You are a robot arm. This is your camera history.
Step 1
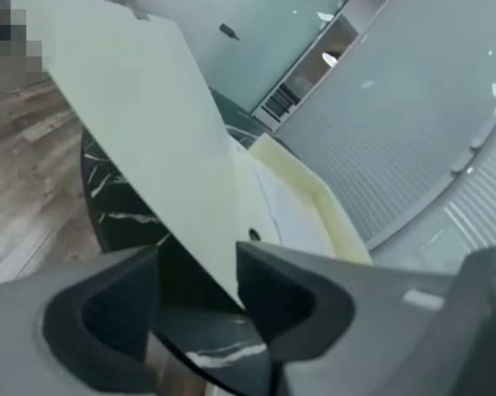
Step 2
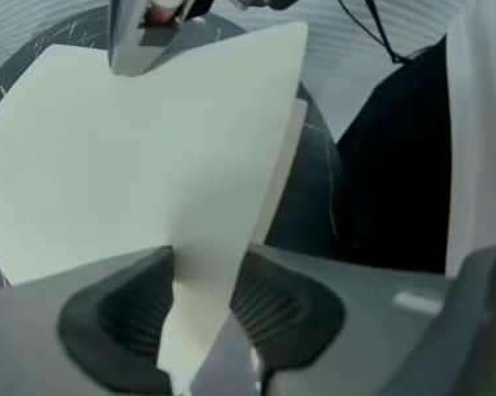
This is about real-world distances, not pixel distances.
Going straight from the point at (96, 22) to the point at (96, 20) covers 9 mm.
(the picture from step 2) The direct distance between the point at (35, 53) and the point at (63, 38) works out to 83 mm.
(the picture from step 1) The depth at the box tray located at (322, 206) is 473 mm.
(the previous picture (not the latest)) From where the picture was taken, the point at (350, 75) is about 1040 mm away.
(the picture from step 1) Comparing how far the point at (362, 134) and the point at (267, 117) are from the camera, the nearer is the point at (362, 134).
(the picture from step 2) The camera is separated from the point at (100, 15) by 190 mm.
